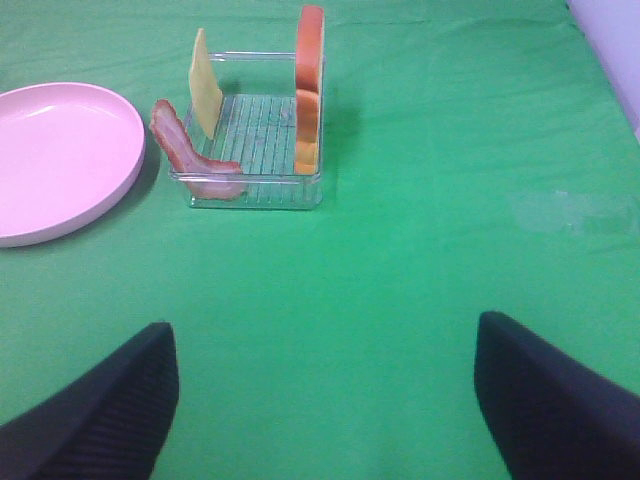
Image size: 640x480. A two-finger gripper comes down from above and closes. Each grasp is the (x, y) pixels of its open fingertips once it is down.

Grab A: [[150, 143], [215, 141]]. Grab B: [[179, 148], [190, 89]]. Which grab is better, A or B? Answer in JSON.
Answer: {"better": "A", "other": "slips"}

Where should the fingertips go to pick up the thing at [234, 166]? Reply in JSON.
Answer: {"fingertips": [[226, 206], [227, 143]]}

